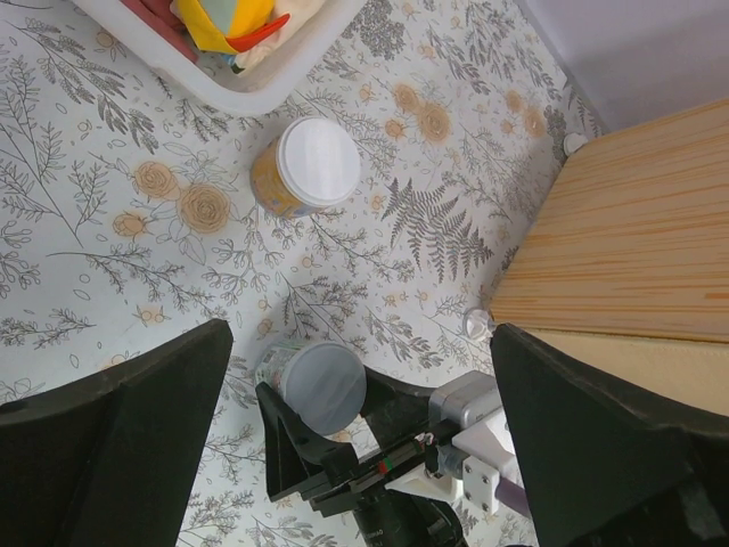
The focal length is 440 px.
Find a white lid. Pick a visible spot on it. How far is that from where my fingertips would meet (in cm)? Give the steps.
Where the fingertips would meet: at (355, 334), depth ~ 14.9 cm
White lid: at (317, 158), depth ~ 31.9 cm
Ahead = object depth - fingertip depth = 31.9 - 14.9 = 17.0 cm
Right of the fingertips ~ -3.2 cm
Down from the fingertips ~ -10.5 cm
Straight-line distance = sqrt(ahead**2 + right**2 + down**2) = sqrt(17.0**2 + (-3.2)**2 + (-10.5)**2) = 20.2 cm
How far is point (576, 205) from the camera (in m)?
0.506
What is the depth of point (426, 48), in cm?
47.8
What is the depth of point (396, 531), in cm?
25.3
